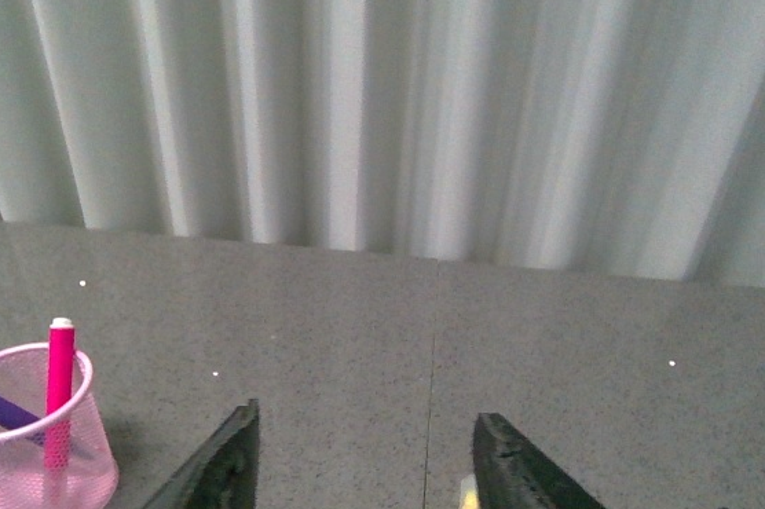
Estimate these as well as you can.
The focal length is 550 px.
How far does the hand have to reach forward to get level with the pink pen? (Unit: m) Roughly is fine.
0.15 m

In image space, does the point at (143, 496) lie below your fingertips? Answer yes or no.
yes

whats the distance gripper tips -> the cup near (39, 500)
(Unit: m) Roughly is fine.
0.30 m

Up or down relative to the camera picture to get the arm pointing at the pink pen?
down

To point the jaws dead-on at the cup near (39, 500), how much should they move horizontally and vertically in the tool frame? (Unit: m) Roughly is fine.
0.18 m to the left and 0.19 m down

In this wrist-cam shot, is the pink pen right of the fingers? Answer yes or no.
no

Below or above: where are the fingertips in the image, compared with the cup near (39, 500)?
above

